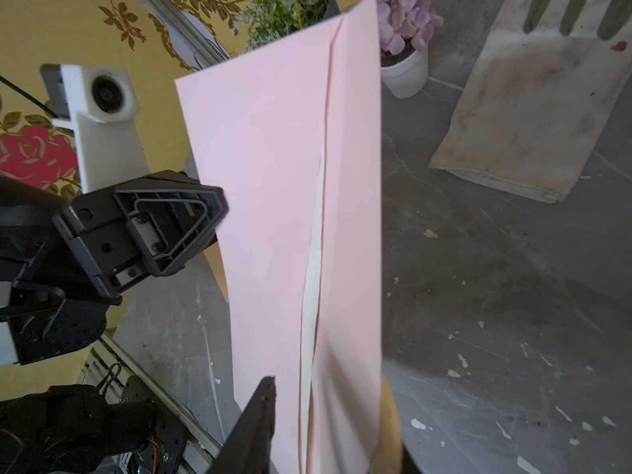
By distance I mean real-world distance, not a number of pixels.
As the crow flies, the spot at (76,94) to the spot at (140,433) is 435 mm.
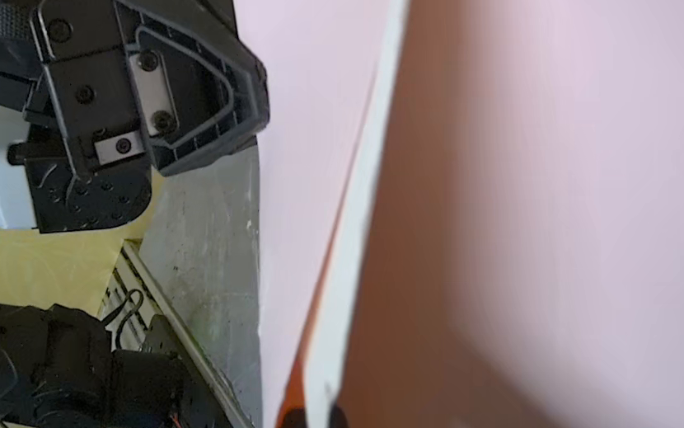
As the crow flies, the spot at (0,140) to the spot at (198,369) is 318 mm.
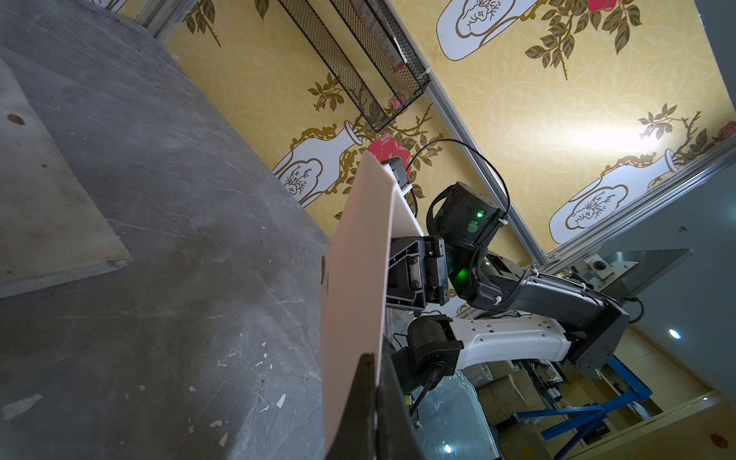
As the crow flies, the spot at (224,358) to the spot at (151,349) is 64 mm.
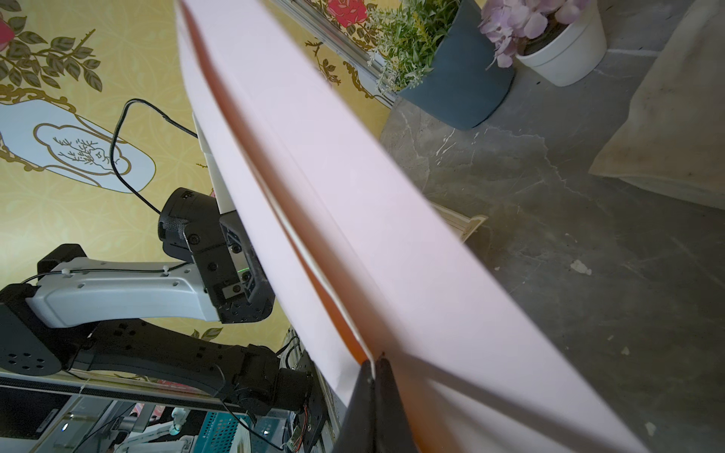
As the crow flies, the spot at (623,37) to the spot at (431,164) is 253 mm.
